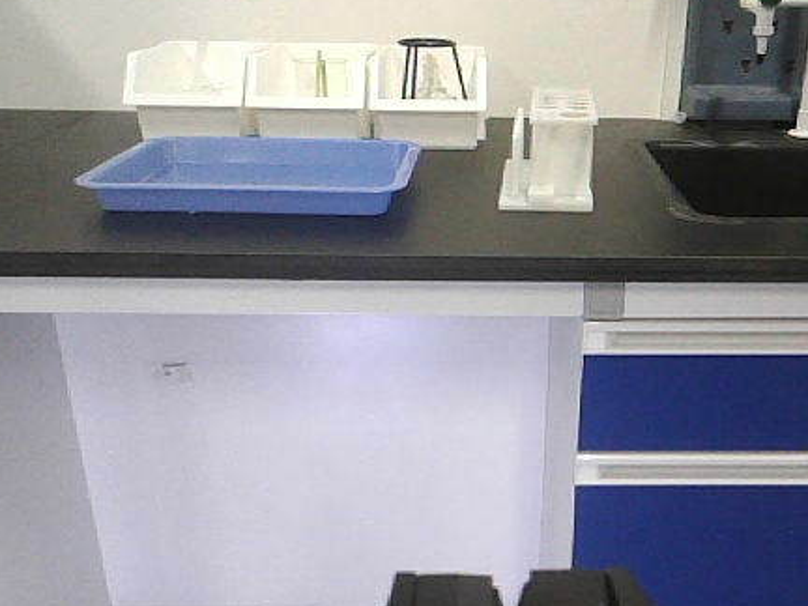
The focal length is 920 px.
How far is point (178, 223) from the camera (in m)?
0.91
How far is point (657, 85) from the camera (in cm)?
149.3
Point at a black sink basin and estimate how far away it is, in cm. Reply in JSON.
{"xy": [773, 178], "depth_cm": 134.4}
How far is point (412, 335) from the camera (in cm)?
127.0
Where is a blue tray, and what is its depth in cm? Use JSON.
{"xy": [148, 167], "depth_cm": 107.0}
